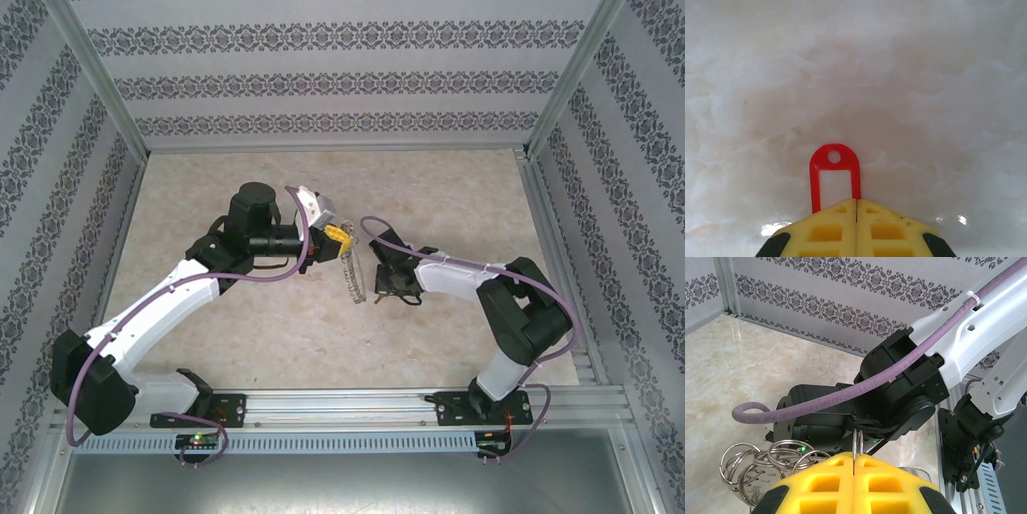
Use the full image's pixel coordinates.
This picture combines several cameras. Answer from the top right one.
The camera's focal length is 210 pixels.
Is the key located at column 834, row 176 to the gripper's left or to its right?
left
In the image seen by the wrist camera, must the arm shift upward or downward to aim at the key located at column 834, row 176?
up
